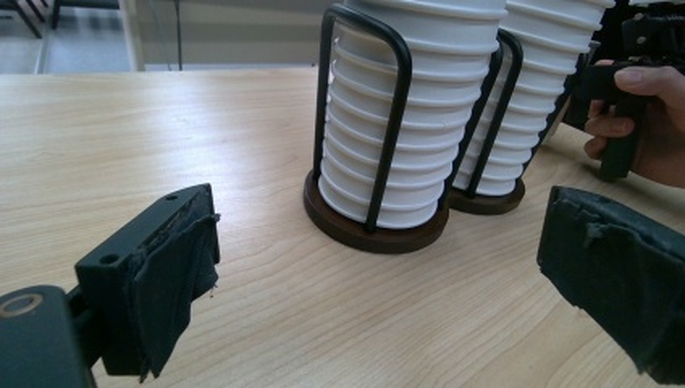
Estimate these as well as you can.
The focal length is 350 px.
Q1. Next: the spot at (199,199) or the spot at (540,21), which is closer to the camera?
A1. The spot at (199,199)

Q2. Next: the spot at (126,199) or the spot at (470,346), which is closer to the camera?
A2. The spot at (470,346)

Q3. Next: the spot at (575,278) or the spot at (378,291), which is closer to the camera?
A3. The spot at (575,278)

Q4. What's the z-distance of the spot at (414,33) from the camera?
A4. 15.7 centimeters

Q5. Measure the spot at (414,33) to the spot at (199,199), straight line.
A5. 12.2 centimeters

